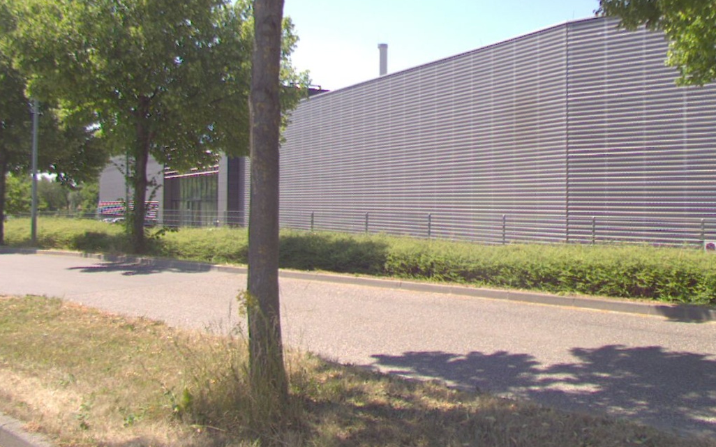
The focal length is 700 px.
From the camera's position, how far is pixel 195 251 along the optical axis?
2339 centimetres

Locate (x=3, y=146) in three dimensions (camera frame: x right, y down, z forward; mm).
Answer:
(-12364, -2657, 25476)

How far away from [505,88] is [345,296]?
16.3 meters

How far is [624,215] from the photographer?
20914mm

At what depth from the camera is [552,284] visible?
46.1ft

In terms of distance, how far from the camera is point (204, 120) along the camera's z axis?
1889 centimetres

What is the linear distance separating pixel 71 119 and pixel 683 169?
1821cm

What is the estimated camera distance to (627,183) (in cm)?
2088

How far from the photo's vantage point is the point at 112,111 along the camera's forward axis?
20436 millimetres

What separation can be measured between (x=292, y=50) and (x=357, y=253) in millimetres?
5701

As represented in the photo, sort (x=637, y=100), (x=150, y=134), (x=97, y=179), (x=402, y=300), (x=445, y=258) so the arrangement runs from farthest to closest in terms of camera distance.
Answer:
(x=97, y=179)
(x=637, y=100)
(x=150, y=134)
(x=445, y=258)
(x=402, y=300)

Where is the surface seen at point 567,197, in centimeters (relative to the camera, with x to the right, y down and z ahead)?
(688, -82, 2234)

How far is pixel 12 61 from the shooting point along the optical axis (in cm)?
1992

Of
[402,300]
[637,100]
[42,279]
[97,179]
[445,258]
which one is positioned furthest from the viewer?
[97,179]

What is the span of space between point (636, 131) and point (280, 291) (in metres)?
13.8

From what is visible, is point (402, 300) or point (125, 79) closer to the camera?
point (402, 300)

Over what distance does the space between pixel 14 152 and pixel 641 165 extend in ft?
67.7

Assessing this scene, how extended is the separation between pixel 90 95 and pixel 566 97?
1432cm

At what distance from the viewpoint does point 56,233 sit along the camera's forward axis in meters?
31.6

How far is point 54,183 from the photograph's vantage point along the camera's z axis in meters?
29.1

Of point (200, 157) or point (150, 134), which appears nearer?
point (150, 134)

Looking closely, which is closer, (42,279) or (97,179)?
(42,279)

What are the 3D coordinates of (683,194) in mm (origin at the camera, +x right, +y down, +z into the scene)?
(9517, -809, 19590)
